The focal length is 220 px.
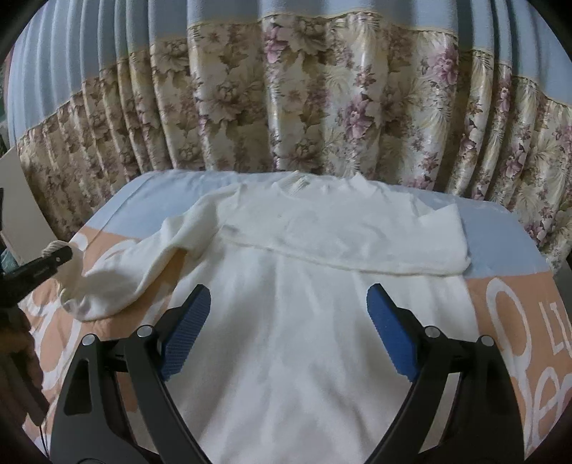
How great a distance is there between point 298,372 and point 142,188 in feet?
1.589

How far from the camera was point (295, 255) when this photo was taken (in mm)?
279

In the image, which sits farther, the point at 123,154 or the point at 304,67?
the point at 123,154

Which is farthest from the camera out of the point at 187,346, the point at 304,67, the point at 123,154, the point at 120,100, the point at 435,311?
the point at 123,154

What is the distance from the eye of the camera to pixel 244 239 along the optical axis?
30.3cm

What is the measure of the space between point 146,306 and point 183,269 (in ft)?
0.235

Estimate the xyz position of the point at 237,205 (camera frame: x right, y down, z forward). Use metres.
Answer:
(-0.082, -0.038, 0.363)

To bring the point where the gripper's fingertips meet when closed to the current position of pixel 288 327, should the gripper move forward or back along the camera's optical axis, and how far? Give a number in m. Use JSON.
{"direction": "forward", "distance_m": 0.074}

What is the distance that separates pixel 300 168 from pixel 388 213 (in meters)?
0.401

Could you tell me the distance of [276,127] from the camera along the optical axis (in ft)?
1.878

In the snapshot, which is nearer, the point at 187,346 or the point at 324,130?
the point at 187,346

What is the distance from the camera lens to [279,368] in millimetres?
171

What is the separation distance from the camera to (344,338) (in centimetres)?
19.0

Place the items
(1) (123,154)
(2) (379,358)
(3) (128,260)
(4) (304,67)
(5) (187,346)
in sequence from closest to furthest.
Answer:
1. (5) (187,346)
2. (2) (379,358)
3. (3) (128,260)
4. (4) (304,67)
5. (1) (123,154)

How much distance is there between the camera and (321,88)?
21.14 inches

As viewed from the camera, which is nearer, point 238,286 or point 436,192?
point 238,286

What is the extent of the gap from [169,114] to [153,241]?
19.74 inches

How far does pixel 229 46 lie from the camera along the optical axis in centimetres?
44.5

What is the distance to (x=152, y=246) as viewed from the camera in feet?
0.973

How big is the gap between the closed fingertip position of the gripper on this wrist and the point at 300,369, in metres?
0.100

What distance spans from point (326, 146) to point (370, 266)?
492mm

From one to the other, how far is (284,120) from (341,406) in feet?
2.023

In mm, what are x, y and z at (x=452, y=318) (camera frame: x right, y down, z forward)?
(193, 105, 186)

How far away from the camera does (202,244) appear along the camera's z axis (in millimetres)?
286

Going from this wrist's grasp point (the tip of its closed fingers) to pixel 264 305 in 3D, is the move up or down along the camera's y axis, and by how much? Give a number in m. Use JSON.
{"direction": "down", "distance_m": 0.046}

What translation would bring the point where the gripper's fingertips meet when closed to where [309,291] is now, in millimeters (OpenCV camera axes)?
(24, 33, 108)

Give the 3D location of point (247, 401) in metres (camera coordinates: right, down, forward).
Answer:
(-0.033, 0.150, 0.145)
